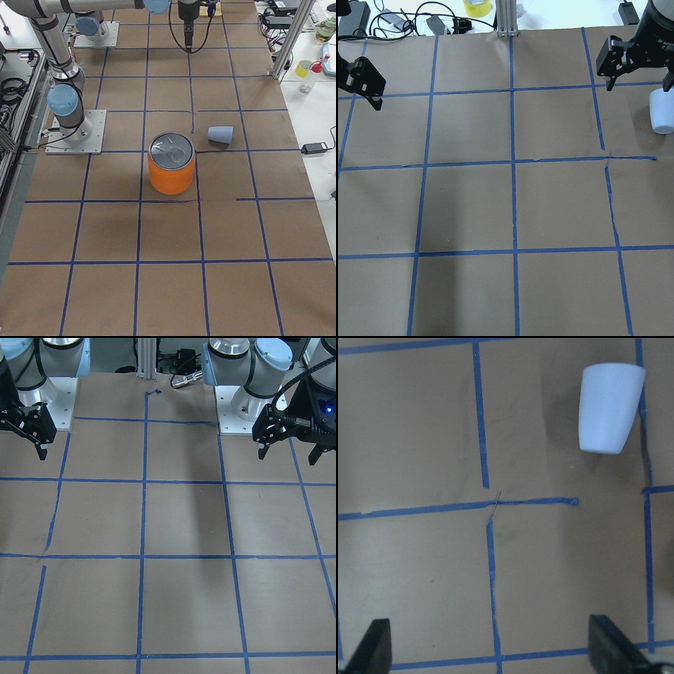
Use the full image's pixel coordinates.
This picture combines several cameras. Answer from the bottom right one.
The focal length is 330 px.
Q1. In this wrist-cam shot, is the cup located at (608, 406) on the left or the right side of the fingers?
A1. right

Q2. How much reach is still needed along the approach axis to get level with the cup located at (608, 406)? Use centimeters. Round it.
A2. 28

